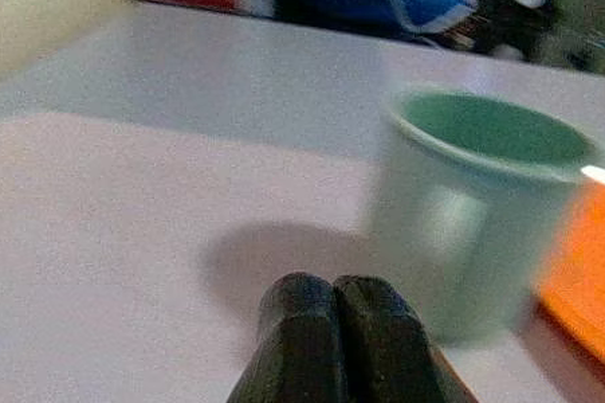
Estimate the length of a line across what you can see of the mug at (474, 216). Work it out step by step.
True size ≈ 6.6 cm
Edges: (382, 168), (544, 253)
Size in pixels = √((544 - 382)² + (253 - 168)²) = 183 px
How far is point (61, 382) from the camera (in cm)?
18.5
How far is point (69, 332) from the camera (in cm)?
20.4
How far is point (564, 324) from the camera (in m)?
0.23
